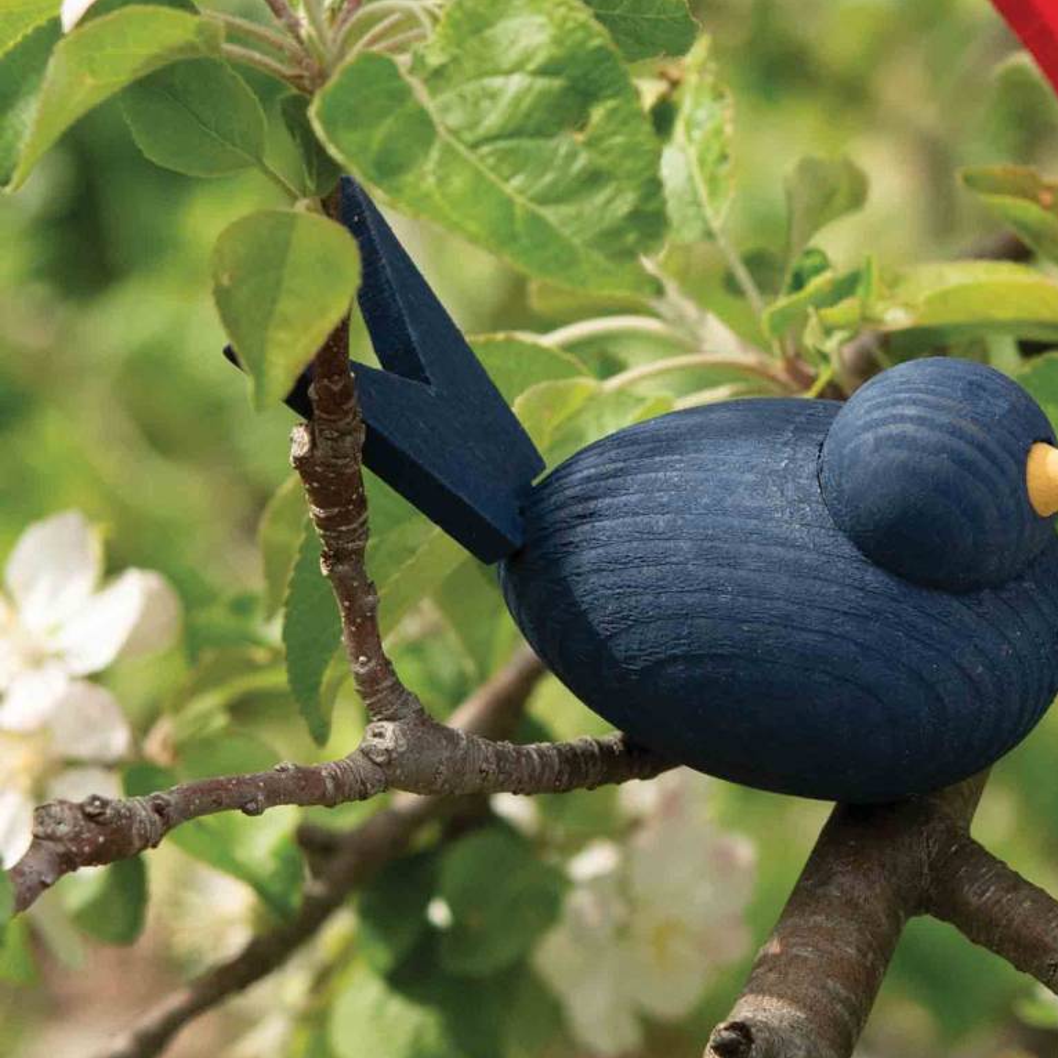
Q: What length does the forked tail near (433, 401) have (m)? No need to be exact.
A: 0.06
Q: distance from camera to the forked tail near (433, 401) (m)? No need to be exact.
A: 0.59
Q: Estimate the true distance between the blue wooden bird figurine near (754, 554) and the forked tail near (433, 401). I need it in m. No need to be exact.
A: 0.05
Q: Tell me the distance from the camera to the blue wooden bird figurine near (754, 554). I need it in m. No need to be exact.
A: 0.58
